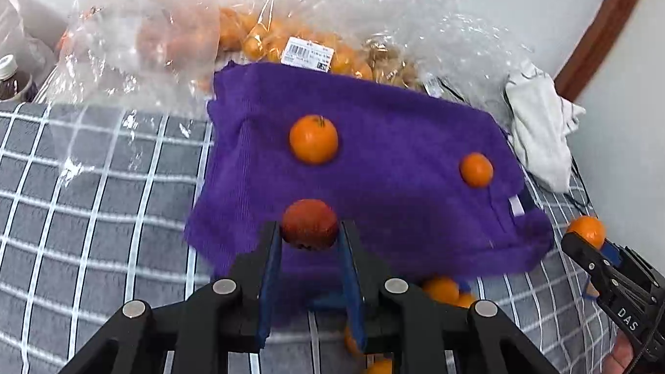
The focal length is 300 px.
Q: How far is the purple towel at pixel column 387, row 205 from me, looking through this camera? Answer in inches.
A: About 10.4 in.
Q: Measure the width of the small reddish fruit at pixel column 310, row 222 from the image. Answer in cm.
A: Somewhere near 2.3 cm.
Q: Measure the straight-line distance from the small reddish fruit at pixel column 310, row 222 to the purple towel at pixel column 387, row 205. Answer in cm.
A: About 16.5 cm, straight-line.
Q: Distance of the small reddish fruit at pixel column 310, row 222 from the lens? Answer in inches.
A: The depth is 4.5 in.
